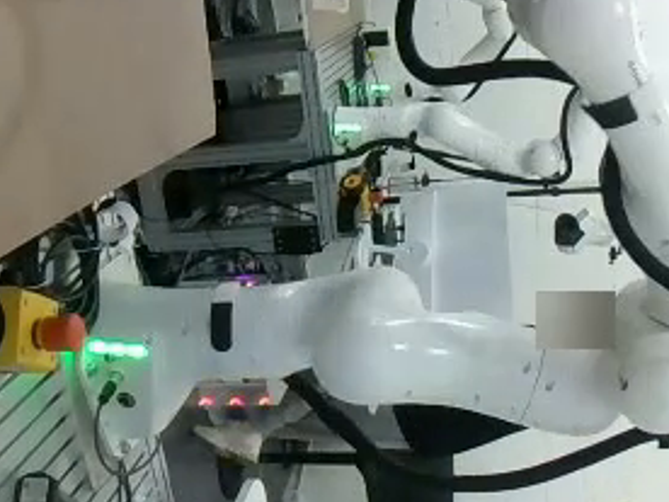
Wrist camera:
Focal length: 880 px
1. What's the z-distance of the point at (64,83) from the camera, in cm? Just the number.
73.8
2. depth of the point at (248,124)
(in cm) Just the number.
293.8
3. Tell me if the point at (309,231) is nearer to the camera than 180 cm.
No.
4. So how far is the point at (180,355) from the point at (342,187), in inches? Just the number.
78.1
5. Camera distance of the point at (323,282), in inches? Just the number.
39.3
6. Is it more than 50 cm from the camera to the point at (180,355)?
Yes.
